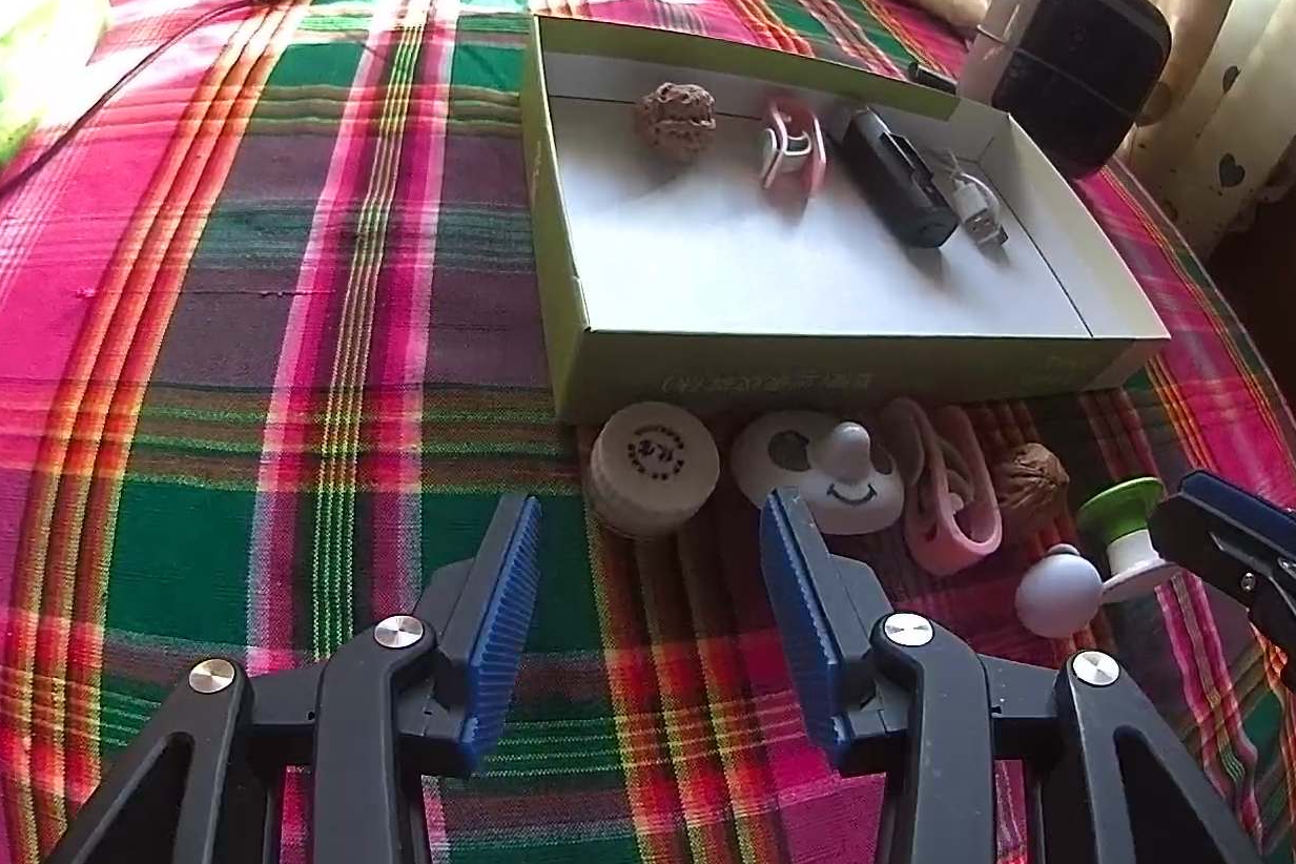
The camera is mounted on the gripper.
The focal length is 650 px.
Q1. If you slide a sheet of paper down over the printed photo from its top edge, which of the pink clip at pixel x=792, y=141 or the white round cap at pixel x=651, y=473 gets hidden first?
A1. The pink clip.

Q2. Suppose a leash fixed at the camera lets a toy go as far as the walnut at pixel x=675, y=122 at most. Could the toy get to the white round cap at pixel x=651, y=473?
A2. Yes.

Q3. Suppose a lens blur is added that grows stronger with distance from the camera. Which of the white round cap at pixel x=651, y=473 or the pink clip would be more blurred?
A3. The pink clip.

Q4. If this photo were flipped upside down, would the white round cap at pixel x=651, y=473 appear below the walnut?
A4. No.

